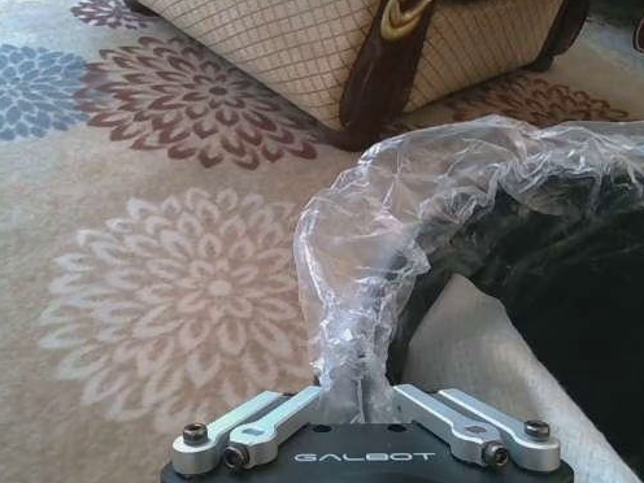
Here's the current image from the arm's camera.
### In the actual world, the surface at 88,340 is how far from the surface at 296,347, in m? Reply in plain English.
Somewhere around 0.249 metres.

### How much distance separates the camera from the surface at 56,405, in m? Reply in plain English.
It's 0.537 metres away.

### Please compare the surface at 632,49 and the surface at 7,261 and say which is nearer to the camera. Reply in plain English.
The surface at 7,261 is the nearer one.

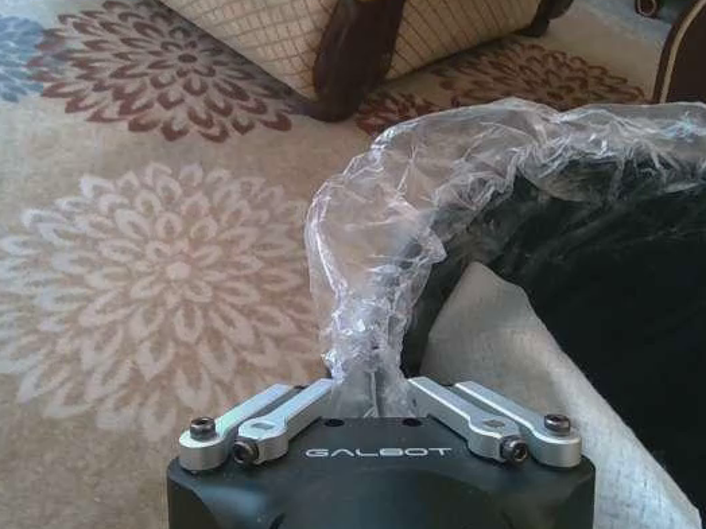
### In the actual world, the surface at 437,78 is how far from the surface at 166,264, in m? Reply in plain English.
Somewhere around 0.765 metres.

### How much distance separates the camera from the surface at 162,70, in m? Reply in plain English.
It's 0.973 metres away.

### Please compare the surface at 41,401 and the surface at 319,39 and say which is nearer to the camera. Reply in plain English.
The surface at 41,401 is the nearer one.

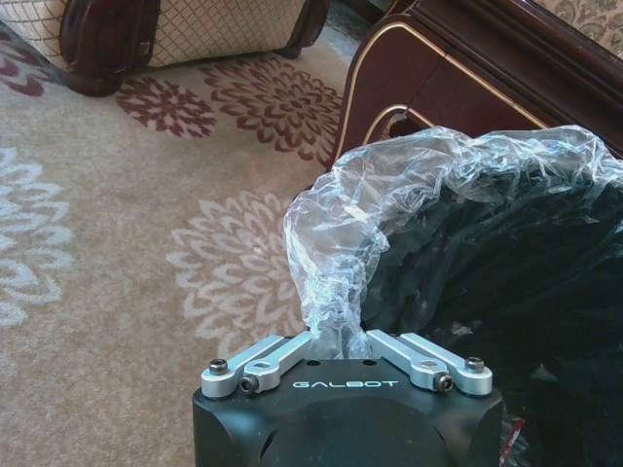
### In the actual world, the liner near 389,208 is how far from the surface at 325,80, in m? Reply in plain English.
Somewhere around 1.339 metres.

### How much distance separates the camera from the liner near 389,208, in m? Reply in plain English.
It's 0.189 metres away.

### Please compare the surface at 510,185 and the surface at 195,117 and say which is nearer to the camera. Reply in plain English.
The surface at 510,185 is the nearer one.

